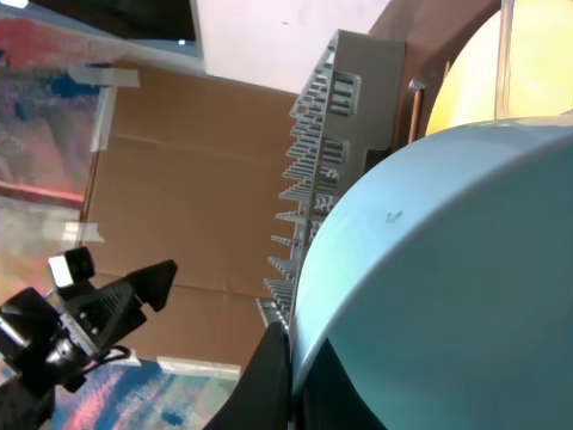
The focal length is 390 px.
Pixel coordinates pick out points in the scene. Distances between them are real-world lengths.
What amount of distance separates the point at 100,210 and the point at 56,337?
2.117ft

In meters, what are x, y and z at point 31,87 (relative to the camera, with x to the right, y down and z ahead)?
(-0.695, -0.347, 1.045)

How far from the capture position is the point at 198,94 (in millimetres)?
1116

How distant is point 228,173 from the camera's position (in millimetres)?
1119

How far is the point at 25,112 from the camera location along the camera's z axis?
1.040 metres

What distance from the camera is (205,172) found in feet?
3.636

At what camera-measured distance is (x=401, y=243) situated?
0.202 feet

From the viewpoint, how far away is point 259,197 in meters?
1.131

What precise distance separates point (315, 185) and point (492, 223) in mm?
428

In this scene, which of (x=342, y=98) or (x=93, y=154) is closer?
(x=342, y=98)

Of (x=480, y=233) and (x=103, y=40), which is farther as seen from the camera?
(x=103, y=40)

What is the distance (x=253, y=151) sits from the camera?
1133 mm

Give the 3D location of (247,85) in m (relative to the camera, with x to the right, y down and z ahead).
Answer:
(-0.114, -0.382, 1.140)

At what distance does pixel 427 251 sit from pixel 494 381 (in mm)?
56

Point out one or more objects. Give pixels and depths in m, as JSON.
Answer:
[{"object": "bowl", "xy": [481, 239], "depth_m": 0.114}]

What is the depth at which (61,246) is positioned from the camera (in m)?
1.042

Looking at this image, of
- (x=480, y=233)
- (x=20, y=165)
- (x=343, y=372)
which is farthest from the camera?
(x=20, y=165)

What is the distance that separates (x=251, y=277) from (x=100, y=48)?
30.47 inches
